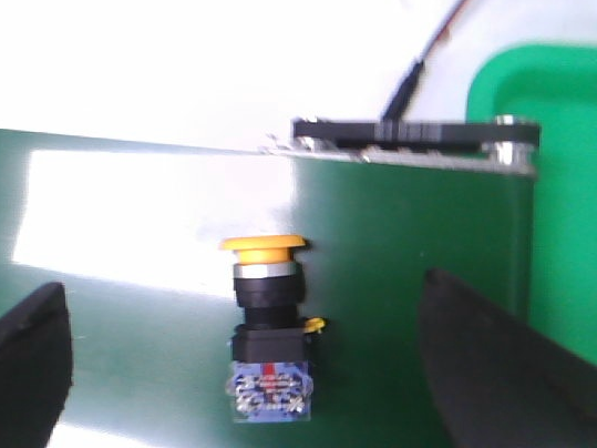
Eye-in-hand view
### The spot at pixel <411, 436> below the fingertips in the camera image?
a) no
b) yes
b) yes

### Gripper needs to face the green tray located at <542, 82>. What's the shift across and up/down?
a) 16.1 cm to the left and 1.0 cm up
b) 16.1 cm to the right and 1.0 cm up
b) 16.1 cm to the right and 1.0 cm up

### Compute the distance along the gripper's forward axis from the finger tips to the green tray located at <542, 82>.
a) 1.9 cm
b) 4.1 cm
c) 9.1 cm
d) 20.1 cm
d) 20.1 cm

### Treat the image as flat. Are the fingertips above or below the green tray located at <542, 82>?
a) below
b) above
a) below

